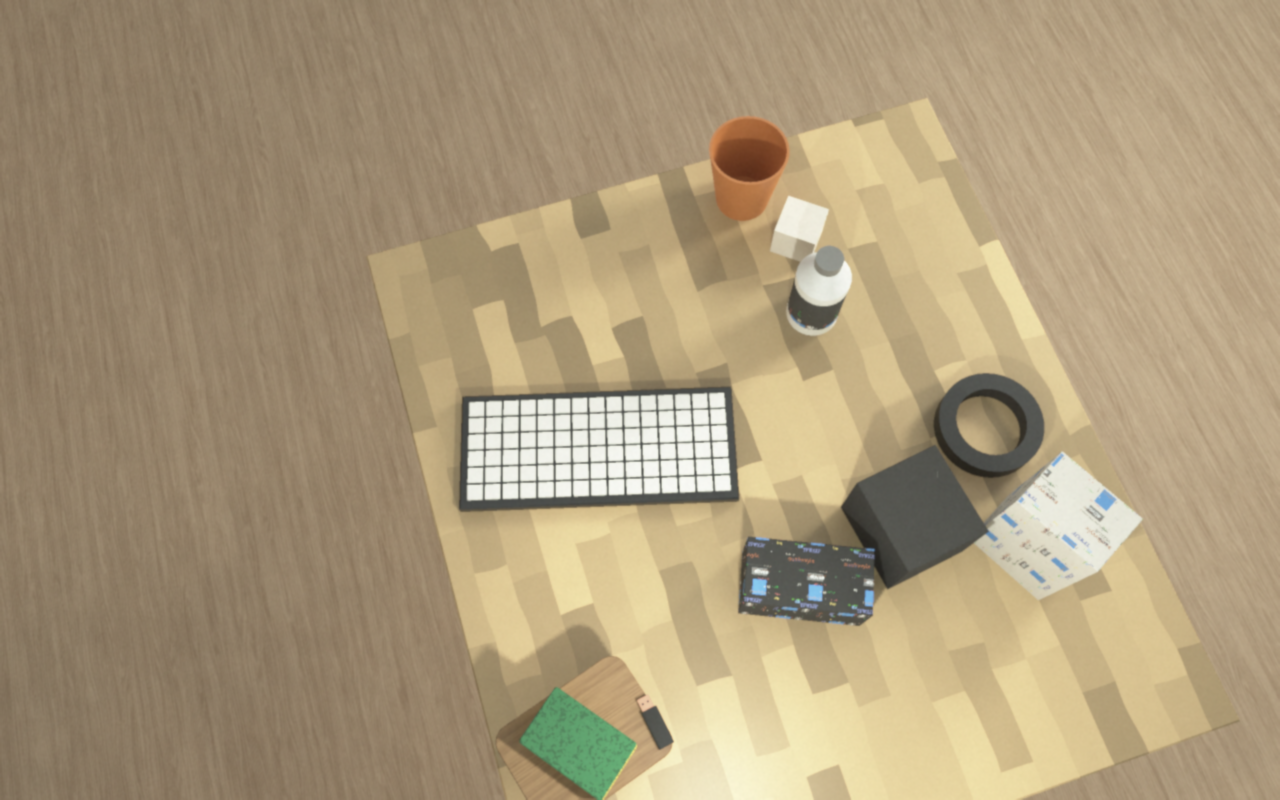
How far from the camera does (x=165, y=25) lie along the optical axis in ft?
7.841

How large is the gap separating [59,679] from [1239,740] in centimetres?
210.9

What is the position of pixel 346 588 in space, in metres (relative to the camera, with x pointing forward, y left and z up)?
(1.930, 0.547, -0.351)

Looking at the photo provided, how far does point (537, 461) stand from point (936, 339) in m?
0.475

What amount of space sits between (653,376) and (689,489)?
0.471 ft

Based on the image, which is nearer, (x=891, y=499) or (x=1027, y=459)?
(x=891, y=499)

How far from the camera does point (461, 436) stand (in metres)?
1.137

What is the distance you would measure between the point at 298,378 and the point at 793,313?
4.110 ft

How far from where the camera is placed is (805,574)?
3.354 feet

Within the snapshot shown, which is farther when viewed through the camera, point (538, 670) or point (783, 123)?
point (783, 123)

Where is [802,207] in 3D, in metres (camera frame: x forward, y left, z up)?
(1.192, -0.187, 0.222)

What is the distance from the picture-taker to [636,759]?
948 millimetres

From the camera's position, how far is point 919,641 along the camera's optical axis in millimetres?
1068

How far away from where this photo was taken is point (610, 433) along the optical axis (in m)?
1.132

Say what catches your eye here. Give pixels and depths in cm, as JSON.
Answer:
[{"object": "cube", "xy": [798, 229], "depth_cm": 118.2}]

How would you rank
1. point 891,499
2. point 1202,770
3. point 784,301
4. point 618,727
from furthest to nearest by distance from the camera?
point 1202,770
point 784,301
point 891,499
point 618,727

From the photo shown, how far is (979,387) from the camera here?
1139 mm

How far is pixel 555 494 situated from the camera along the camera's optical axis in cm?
111.2
